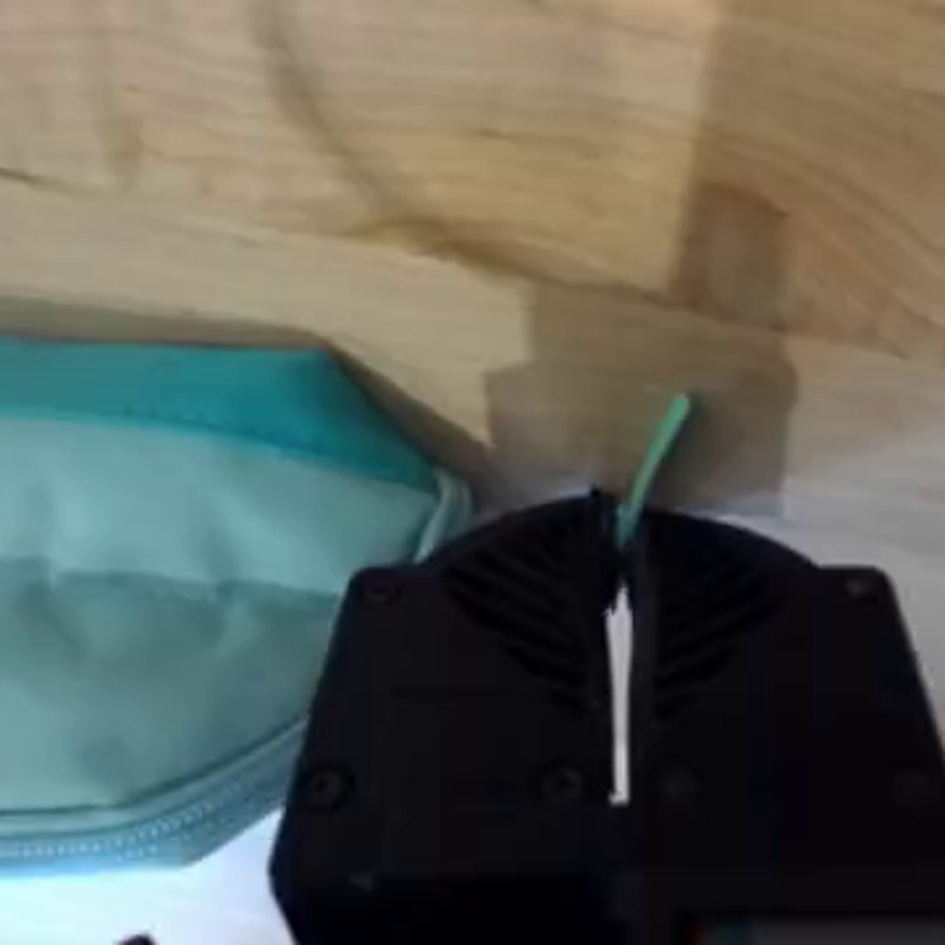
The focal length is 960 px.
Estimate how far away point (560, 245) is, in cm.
17.0
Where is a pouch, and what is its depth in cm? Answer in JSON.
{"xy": [51, 618], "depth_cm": 19.0}
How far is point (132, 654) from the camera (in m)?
0.19
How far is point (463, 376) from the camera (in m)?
0.19
